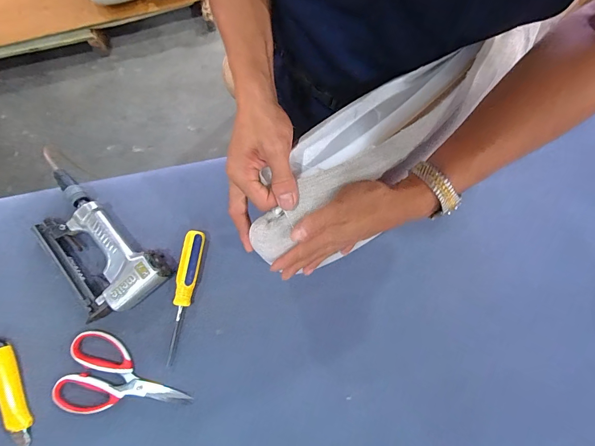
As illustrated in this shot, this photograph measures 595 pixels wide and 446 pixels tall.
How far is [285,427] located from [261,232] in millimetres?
302

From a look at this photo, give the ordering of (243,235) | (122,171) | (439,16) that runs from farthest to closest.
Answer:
(122,171) → (243,235) → (439,16)

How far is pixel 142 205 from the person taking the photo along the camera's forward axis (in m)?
0.550

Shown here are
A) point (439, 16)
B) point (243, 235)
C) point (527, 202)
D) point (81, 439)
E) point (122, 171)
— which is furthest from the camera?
point (122, 171)

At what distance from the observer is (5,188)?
1308 mm

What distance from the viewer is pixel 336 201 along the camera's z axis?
1.081ft

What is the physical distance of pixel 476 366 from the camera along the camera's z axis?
0.511 m

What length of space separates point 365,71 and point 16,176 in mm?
1545

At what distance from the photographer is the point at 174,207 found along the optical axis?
549 mm

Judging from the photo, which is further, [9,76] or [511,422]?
[9,76]

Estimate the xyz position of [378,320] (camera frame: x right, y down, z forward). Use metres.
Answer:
(0.124, 0.148, 0.504)

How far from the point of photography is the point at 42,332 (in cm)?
50.0

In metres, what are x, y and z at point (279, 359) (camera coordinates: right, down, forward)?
(-0.026, 0.200, 0.483)

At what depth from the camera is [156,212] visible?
545 millimetres

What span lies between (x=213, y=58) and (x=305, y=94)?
117.9 cm

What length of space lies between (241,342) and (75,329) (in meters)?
0.258

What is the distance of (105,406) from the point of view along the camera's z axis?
1.535 feet

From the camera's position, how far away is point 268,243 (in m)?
0.355

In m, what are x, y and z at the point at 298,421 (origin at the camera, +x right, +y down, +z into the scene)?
(0.001, 0.282, 0.468)

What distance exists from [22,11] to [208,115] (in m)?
0.857

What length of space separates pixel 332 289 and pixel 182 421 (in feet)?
0.931

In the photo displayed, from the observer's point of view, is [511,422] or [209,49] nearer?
[511,422]

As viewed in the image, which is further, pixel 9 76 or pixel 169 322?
pixel 9 76
